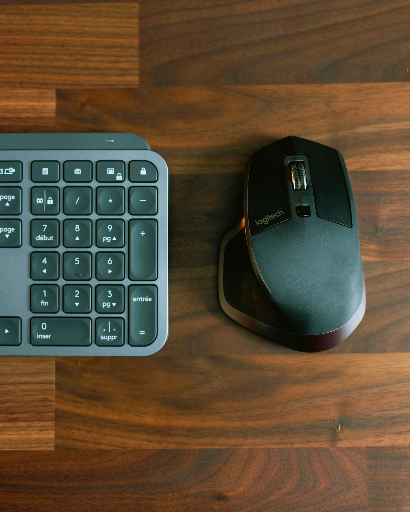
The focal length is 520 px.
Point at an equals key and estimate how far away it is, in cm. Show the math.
Position in the image: (142, 315)
Edge pixels: (141, 346), (143, 285)
Span in the image = √((143 - 141)² + (346 - 285)²) = 61 px
Actual span ≈ 3.5 cm
Depth = focal length · actual span / span in the image = 520 · 3.5 / 61 = 29.8 cm
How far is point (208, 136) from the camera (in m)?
0.33
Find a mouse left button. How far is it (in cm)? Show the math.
Position in the image: (266, 195)
Edge pixels: (266, 229), (267, 159)
Span in the image = √((267 - 266)² + (229 - 159)²) = 70 px
Actual span ≈ 4.1 cm
Depth = focal length · actual span / span in the image = 520 · 4.1 / 70 = 30.5 cm
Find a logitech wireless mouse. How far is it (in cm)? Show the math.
Position in the image: (295, 249)
Edge pixels: (295, 137), (295, 348)
Span in the image = 348 - 137 = 211 px
Actual span ≈ 12.2 cm
Depth = focal length · actual span / span in the image = 520 · 12.2 / 211 = 30.1 cm
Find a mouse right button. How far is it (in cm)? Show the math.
Position in the image: (326, 181)
Edge pixels: (309, 140), (345, 225)
Span in the image = √((345 - 309)² + (225 - 140)²) = 92 px
Actual span ≈ 5.4 cm
Depth = focal length · actual span / span in the image = 520 · 5.4 / 92 = 30.5 cm
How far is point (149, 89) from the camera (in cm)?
33.4
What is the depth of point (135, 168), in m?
0.30
